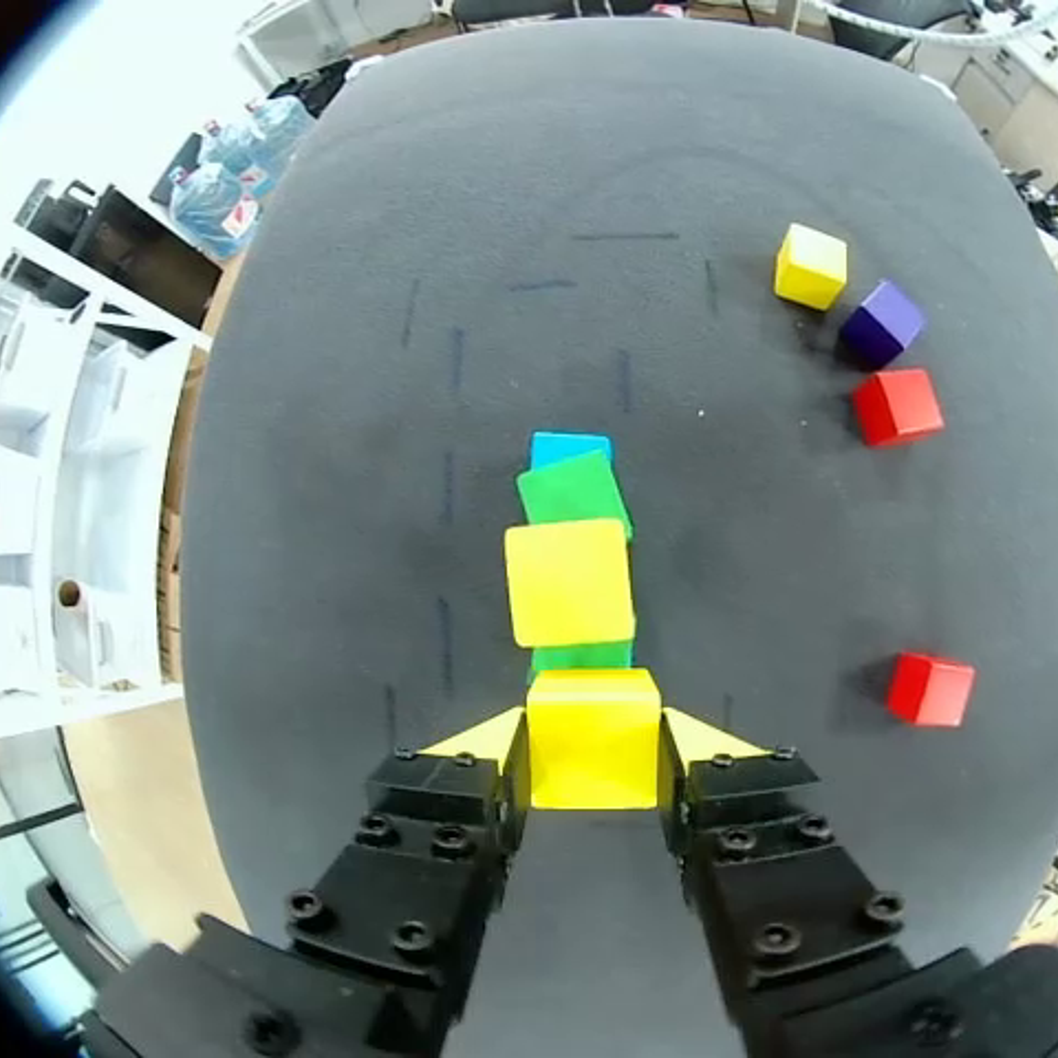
Query: Say the depth of the green cube at pixel 574,490.
Result: approximately 5.8 in
Query: How wide does the hand have to open to take the small yellow cube at pixel 567,567?
Result: approximately 1.2 in
Query: What's the 3D distance the green cube at pixel 574,490 to the red cube at pixel 931,688?
Result: approximately 7.0 in
Query: whats closer to the camera the red cube at pixel 931,688 or the small yellow cube at pixel 567,567
Result: the small yellow cube
